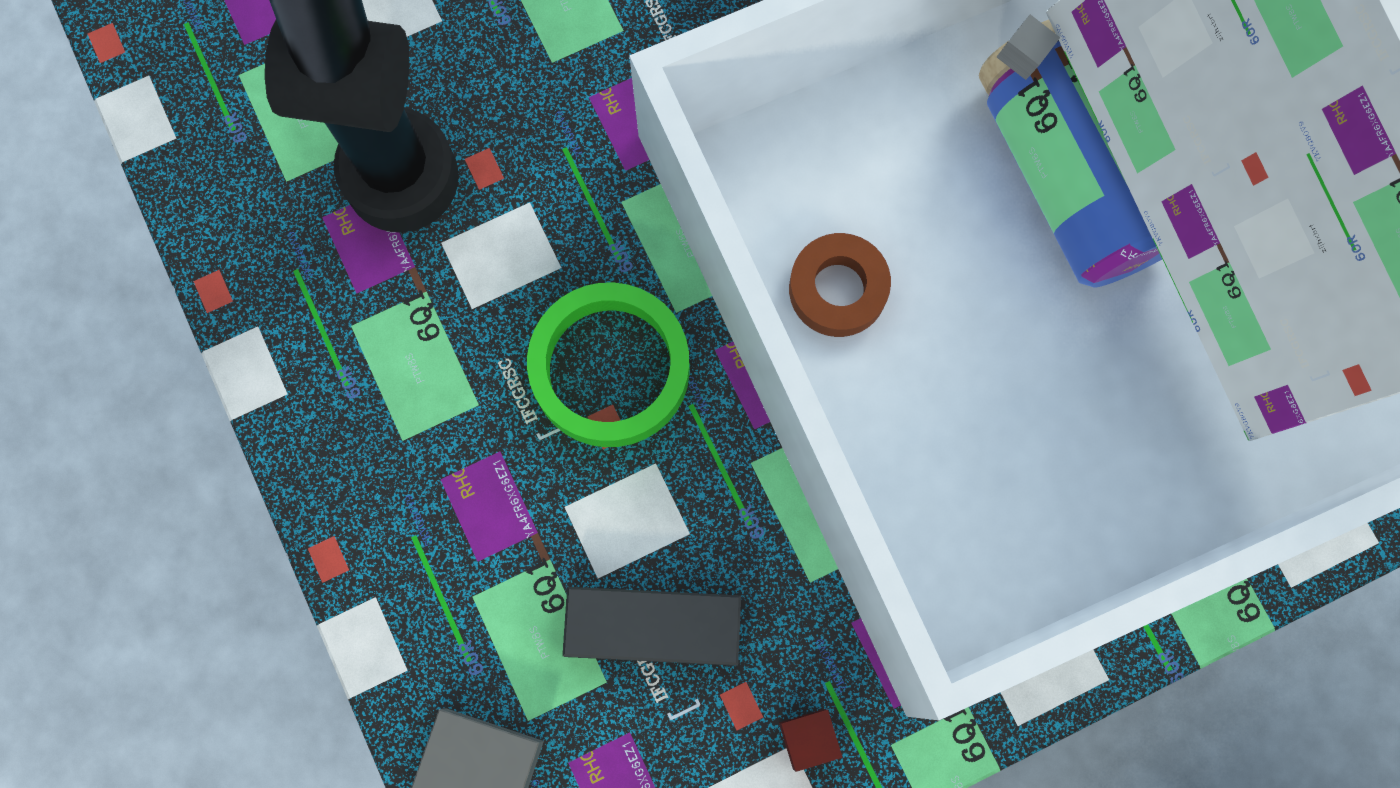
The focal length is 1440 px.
Report the point-to-point distance between the block at (652, 626) and the cube at (1028, 47).
1) 75.8 cm 2) 40.0 cm 3) 272.2 cm 4) 143.6 cm

2

How far away from the viewer does pixel (1333, 19) sit?
1) 132.0 cm 2) 68.0 cm 3) 256.4 cm 4) 498.0 cm

2

depth from camera for the cube at (1028, 47)
1) 82.8 cm 2) 40.1 cm 3) 171.0 cm

1

